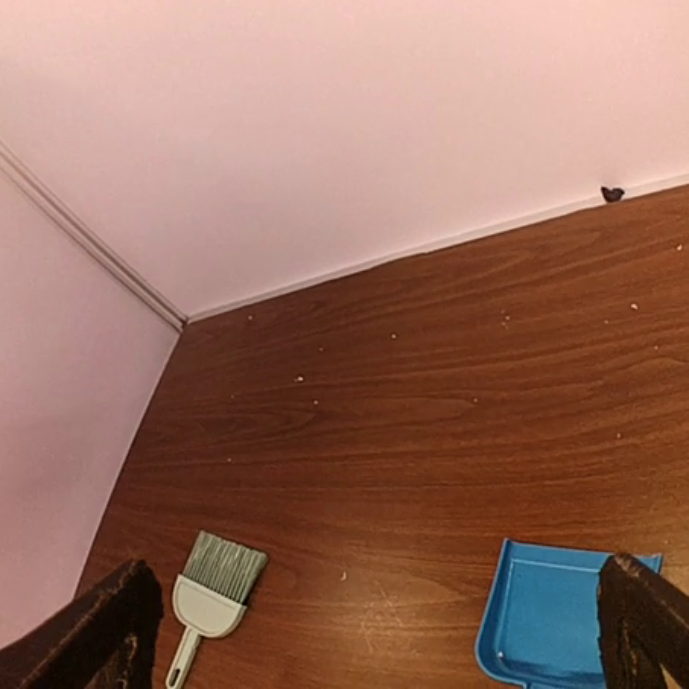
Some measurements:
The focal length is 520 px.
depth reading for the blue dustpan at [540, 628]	323 millimetres
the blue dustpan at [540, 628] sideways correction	right by 124 millimetres
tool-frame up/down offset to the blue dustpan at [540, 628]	down by 253 millimetres
